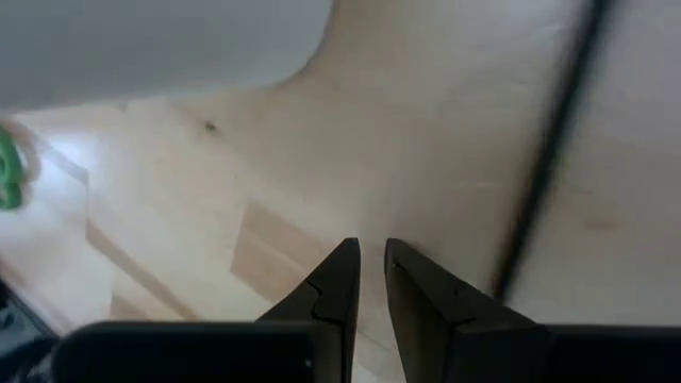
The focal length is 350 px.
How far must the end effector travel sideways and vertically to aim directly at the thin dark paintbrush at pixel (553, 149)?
1.7 in right; 1.4 in up
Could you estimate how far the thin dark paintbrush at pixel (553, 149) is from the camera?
approximately 3.4 in
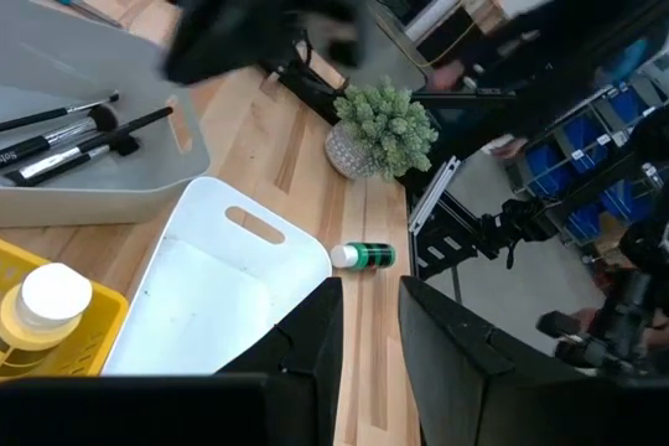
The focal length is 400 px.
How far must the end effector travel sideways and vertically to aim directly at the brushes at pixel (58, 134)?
9.2 in left; 0.7 in up
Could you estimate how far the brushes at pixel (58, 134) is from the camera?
approximately 12.4 in
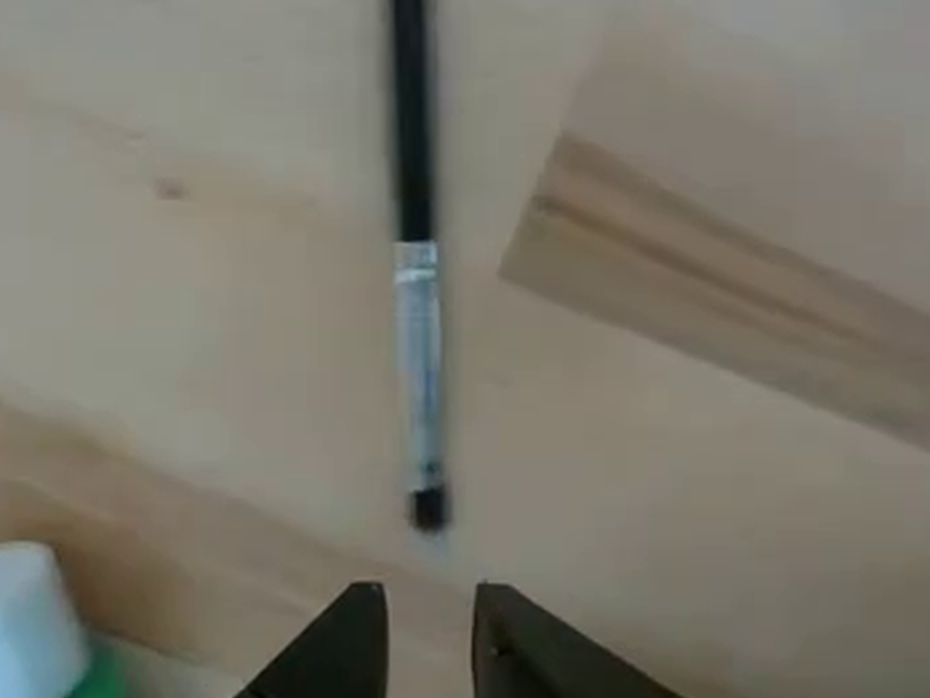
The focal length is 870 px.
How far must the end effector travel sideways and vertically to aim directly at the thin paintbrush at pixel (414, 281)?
0.0 in left; 1.4 in up
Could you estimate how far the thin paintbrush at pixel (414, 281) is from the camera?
approximately 5.4 in
